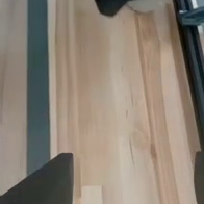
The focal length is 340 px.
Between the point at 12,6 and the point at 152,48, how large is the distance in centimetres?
19.4

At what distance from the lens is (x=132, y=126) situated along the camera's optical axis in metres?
0.41

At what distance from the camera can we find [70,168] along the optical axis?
9.5 centimetres

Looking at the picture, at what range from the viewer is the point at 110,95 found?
42.1 cm

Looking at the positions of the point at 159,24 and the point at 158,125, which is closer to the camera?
the point at 158,125

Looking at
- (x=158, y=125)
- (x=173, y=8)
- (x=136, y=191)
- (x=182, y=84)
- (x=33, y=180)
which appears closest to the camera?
(x=33, y=180)

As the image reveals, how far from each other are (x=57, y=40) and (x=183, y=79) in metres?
0.18

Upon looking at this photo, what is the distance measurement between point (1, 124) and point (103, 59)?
0.15 metres

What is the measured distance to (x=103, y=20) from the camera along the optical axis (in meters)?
0.47

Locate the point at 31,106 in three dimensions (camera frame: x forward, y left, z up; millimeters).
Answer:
(387, 80, -6)

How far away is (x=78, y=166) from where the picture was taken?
0.37 meters

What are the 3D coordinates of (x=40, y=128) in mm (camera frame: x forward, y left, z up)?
(379, 69, -30)

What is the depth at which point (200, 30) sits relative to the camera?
48.7 cm

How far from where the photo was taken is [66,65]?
422 millimetres

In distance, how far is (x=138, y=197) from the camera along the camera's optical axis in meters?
0.38

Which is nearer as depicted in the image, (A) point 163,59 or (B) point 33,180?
(B) point 33,180

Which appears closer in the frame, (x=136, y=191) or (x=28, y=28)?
(x=136, y=191)

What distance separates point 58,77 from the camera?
0.41 meters

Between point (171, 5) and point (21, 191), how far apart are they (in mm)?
486

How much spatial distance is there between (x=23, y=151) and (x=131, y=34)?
22.1cm

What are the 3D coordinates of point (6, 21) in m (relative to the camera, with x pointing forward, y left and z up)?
(0.425, 0.119, 0.101)

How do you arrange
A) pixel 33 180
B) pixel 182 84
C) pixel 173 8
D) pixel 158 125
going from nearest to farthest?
pixel 33 180
pixel 158 125
pixel 182 84
pixel 173 8

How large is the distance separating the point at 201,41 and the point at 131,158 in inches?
7.98
